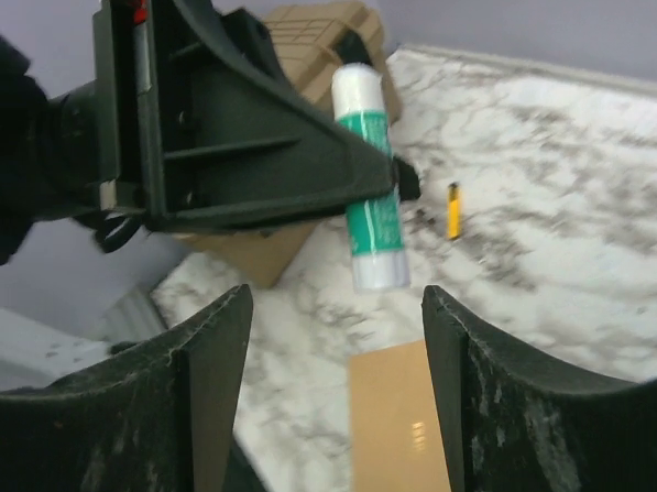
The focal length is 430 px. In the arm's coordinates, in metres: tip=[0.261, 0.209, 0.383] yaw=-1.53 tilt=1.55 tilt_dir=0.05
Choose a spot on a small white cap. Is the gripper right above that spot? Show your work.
Small white cap: at (356, 87)
Spot straight below the gripper: (496, 479)
Error right in the picture ~ 0.024 m (as if seen from straight overhead; perspective puts the point's pixel left of the landing spot)
Error up in the picture ~ 0.052 m
Picture right, in the arm's axes = (cos(yaw), sin(yaw)) = (cos(-1.53), sin(-1.53)) = (0.041, -0.999)
Picture up, in the arm's axes = (-sin(yaw), cos(yaw)) = (0.999, 0.041)
Move = error right * picture right + error up * picture up = 0.024 * (0.041, -0.999) + 0.052 * (0.999, 0.041) = (0.053, -0.022) m
Goal = tip + move = (0.261, 0.209) + (0.053, -0.022) = (0.314, 0.187) m
Length of the move = sqrt(0.053**2 + (-0.022)**2) = 0.057 m
Lined up (within 0.02 m)? 0.057 >= 0.02, so no
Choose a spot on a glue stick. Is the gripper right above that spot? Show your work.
Glue stick: at (380, 262)
Spot straight below the gripper: (496, 479)
Error right in the picture ~ 0.018 m (as if seen from straight overhead; perspective puts the point's pixel left of the landing spot)
Error up in the picture ~ 0.004 m
Picture right, in the arm's axes = (cos(yaw), sin(yaw)) = (cos(-1.53), sin(-1.53)) = (0.041, -0.999)
Picture up, in the arm's axes = (-sin(yaw), cos(yaw)) = (0.999, 0.041)
Move = error right * picture right + error up * picture up = 0.018 * (0.041, -0.999) + 0.004 * (0.999, 0.041) = (0.005, -0.018) m
Goal = tip + move = (0.261, 0.209) + (0.005, -0.018) = (0.266, 0.191) m
Length of the move = sqrt(0.005**2 + (-0.018)**2) = 0.019 m
Lined up (within 0.02 m)? 0.019 < 0.02, so yes
